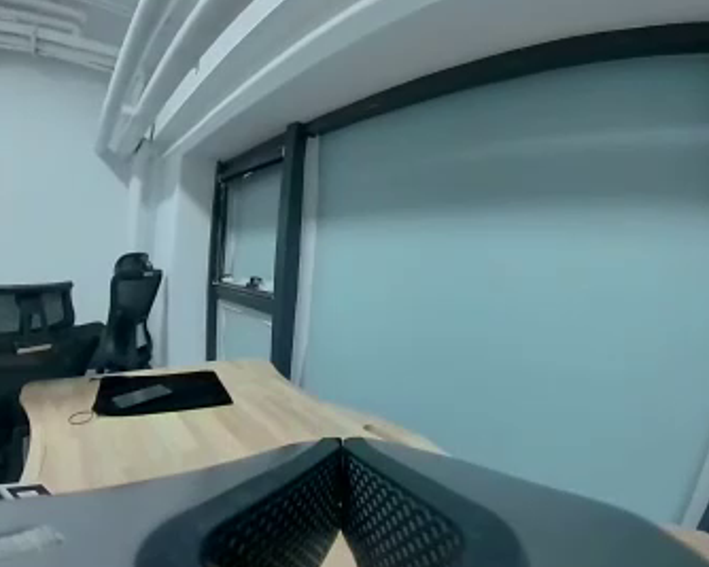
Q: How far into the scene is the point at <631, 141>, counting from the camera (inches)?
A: That's 24.6 inches.
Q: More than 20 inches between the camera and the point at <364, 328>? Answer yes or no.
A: Yes.
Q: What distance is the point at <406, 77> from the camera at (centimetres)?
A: 105.3 centimetres, roughly.
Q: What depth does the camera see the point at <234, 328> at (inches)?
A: 86.6 inches or so.
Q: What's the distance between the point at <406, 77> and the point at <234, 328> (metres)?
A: My estimate is 1.883 metres.
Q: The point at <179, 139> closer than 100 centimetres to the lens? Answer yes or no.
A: No.
